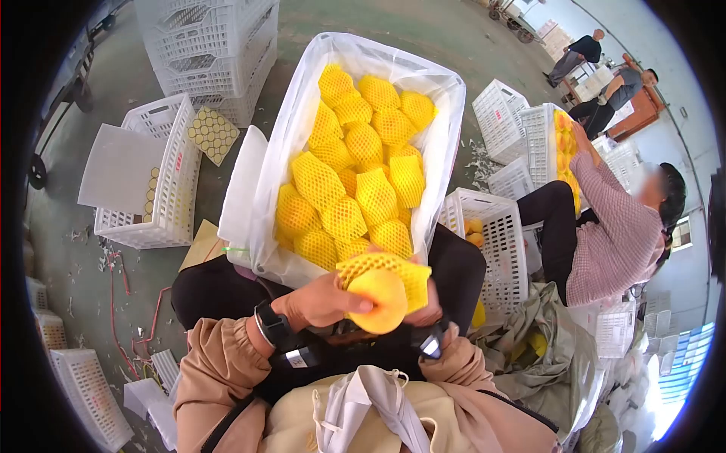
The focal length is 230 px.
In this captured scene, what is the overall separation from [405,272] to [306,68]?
0.431 meters

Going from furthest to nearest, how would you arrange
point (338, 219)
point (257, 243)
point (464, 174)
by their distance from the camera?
1. point (464, 174)
2. point (338, 219)
3. point (257, 243)

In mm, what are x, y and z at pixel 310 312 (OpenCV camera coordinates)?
(-76, 105, 256)

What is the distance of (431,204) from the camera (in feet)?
1.612

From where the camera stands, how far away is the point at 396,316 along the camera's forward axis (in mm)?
258

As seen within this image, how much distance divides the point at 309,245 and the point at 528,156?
1.022m

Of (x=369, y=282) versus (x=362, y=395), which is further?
(x=369, y=282)

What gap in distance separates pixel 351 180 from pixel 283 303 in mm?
322

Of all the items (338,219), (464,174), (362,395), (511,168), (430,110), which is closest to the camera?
(362,395)

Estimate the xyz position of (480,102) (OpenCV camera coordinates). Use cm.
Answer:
(65.3, -75.8, 116.9)

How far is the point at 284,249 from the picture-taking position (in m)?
0.465

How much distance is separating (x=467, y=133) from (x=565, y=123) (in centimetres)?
56.3

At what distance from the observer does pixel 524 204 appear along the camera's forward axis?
0.780 metres

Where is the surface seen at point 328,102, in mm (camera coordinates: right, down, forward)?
(-107, -290, 485)

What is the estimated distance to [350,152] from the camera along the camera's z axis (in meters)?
0.512

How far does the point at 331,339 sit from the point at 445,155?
503 mm

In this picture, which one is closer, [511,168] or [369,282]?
[369,282]

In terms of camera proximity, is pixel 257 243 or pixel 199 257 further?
pixel 199 257

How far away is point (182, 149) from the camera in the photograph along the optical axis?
20.17 inches

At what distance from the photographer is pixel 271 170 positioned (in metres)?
0.399

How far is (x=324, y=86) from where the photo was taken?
46.7 cm

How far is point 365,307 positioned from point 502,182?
3.486 ft

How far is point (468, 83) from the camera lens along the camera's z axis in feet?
4.597
